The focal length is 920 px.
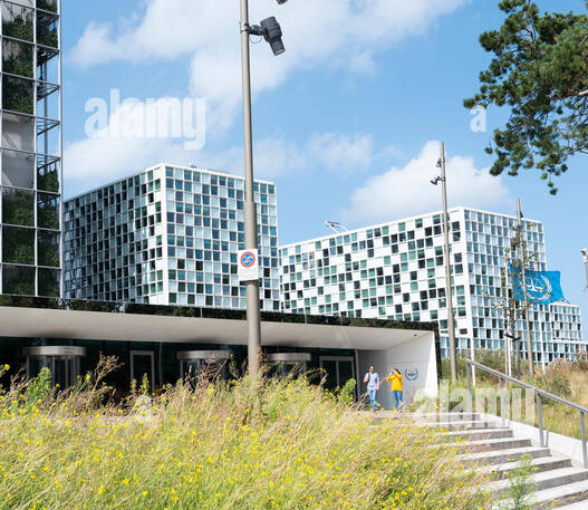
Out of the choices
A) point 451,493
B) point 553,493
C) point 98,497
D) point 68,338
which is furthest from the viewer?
point 68,338

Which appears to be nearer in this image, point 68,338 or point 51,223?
point 68,338

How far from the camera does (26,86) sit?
51632 mm

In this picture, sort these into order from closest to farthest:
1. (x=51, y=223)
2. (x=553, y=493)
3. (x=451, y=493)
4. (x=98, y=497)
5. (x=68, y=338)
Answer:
(x=98, y=497) < (x=451, y=493) < (x=553, y=493) < (x=68, y=338) < (x=51, y=223)

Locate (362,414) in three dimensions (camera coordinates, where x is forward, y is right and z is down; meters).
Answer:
(9.69, 0.64, 1.59)

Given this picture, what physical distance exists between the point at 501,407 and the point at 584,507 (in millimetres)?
6330

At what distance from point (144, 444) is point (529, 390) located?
13.0m

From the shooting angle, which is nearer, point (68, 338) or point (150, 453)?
point (150, 453)

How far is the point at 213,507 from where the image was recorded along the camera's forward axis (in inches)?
227

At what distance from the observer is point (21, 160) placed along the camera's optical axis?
50988mm

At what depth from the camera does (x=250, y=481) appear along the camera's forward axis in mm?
6462

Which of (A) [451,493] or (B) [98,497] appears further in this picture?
(A) [451,493]

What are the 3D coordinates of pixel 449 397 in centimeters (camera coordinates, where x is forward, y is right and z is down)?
(2118, 326, 305)

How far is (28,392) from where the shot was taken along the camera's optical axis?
24.4ft

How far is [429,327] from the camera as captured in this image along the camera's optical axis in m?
28.2

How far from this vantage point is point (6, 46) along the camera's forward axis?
5129cm

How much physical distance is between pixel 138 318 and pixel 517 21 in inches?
459

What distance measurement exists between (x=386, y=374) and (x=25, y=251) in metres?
26.9

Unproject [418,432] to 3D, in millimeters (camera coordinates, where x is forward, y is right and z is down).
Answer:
(9260, 1140, 1666)

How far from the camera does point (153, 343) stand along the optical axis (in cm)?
2594

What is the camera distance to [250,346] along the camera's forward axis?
12.1 metres

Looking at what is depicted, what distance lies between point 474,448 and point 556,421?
4140 mm

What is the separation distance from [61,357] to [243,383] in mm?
12974
